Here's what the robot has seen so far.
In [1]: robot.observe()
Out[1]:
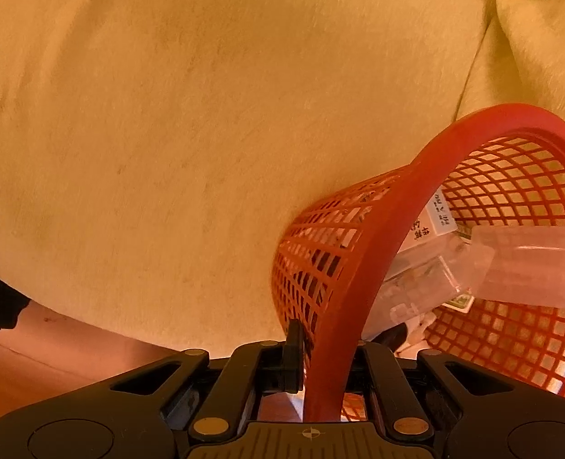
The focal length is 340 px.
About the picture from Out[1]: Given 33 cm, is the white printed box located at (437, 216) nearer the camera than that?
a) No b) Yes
b)

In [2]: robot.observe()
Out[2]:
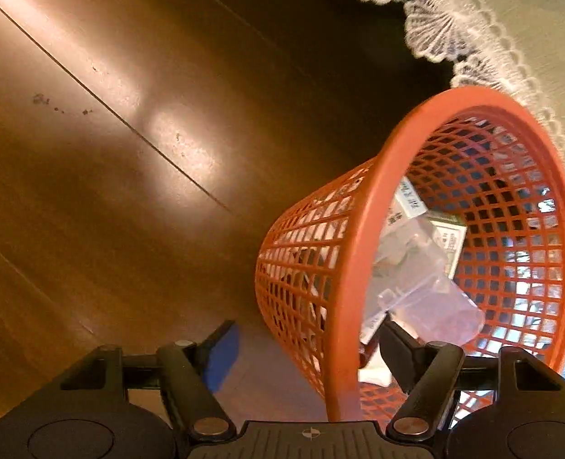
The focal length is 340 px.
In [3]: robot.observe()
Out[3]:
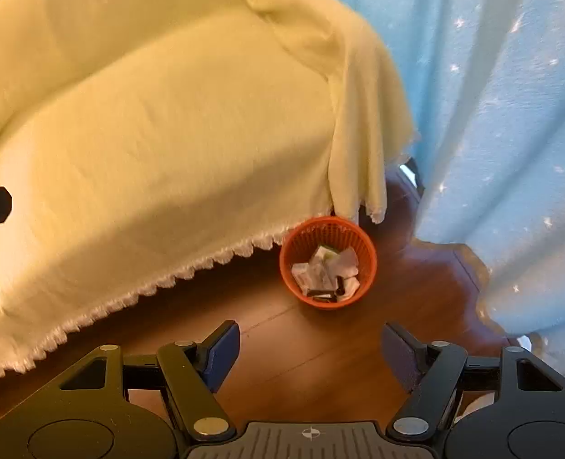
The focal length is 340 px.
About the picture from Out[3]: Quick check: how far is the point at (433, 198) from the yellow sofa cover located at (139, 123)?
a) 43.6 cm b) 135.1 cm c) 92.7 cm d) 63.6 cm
d)

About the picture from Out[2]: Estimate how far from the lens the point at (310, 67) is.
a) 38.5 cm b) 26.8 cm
b)

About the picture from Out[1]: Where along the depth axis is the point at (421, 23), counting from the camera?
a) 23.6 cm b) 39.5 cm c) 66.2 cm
a)

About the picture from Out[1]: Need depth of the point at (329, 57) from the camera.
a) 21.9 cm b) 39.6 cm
a)

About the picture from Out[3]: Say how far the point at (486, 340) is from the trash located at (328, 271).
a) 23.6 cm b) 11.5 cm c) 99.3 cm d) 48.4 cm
d)

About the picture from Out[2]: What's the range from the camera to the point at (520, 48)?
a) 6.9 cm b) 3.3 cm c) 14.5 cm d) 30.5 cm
c)

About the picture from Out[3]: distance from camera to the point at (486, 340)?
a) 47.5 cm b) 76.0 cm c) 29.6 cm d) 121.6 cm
b)

